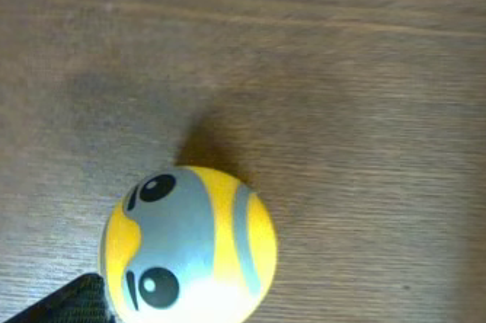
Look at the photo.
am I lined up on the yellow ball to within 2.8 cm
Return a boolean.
False
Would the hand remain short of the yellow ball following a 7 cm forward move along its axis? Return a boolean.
False
